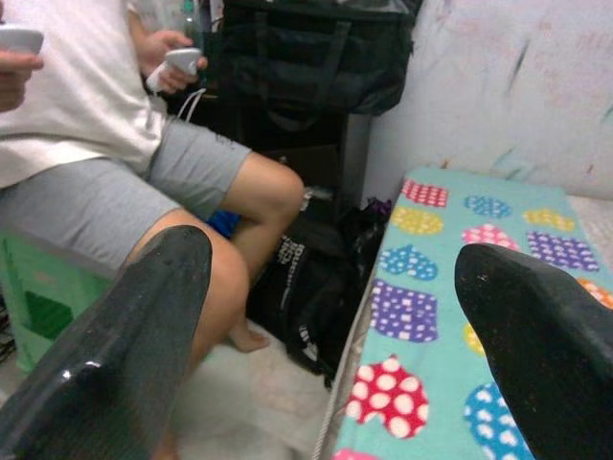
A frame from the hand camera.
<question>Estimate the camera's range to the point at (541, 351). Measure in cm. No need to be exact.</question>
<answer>about 7 centimeters</answer>
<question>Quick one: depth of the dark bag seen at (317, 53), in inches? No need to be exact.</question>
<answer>about 36 inches</answer>
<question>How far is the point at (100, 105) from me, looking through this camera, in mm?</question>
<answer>about 638 millimeters</answer>
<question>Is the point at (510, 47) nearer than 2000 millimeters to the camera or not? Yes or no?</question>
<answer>yes</answer>
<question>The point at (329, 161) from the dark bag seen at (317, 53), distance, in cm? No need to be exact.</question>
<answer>about 27 centimeters</answer>
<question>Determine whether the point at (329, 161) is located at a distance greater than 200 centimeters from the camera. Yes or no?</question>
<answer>no</answer>
